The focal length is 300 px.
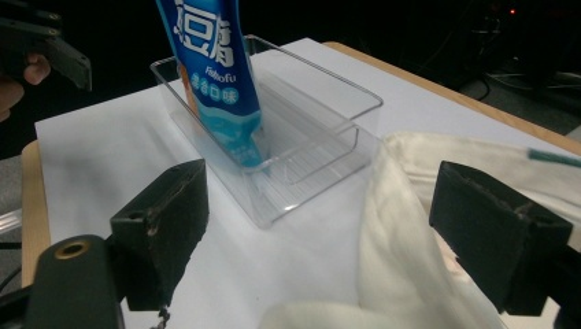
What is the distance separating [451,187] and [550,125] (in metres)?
1.75

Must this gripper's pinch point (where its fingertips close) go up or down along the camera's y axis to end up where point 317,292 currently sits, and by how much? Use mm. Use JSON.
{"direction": "down", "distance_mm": 93}

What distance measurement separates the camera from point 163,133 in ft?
1.31

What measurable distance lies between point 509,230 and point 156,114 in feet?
1.48

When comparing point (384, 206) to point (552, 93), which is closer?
point (384, 206)

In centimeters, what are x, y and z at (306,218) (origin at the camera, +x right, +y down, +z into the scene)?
(1.5, 5.2, 28.3)

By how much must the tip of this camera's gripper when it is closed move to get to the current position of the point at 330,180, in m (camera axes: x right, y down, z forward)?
(0.035, 0.011, 0.205)

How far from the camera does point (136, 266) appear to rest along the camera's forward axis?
0.07m

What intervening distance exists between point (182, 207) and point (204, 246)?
0.675 ft

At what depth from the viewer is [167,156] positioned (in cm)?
36.2

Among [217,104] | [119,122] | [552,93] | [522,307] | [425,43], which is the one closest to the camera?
[522,307]

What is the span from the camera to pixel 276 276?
0.796 feet

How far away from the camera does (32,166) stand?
0.37 m

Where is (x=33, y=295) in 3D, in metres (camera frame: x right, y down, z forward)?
(-0.042, 0.022, 0.049)

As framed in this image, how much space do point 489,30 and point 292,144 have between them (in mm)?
1701

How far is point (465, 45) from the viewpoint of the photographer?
57.85 inches

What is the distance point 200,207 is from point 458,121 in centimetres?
39.2

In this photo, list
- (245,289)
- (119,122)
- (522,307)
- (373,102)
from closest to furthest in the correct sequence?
(522,307) → (245,289) → (373,102) → (119,122)

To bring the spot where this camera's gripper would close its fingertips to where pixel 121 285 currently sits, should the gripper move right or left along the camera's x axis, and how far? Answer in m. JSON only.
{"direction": "left", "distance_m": 0.047}

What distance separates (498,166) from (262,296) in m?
0.18

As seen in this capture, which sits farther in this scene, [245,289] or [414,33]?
[414,33]

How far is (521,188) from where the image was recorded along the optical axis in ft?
0.56

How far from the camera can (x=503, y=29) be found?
60.71 inches

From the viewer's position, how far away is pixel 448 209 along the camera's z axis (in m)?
0.09

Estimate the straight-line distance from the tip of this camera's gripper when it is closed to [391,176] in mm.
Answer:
70

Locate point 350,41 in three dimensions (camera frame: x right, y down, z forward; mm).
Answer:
(319, -650, 1578)

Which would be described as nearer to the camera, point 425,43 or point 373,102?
point 373,102
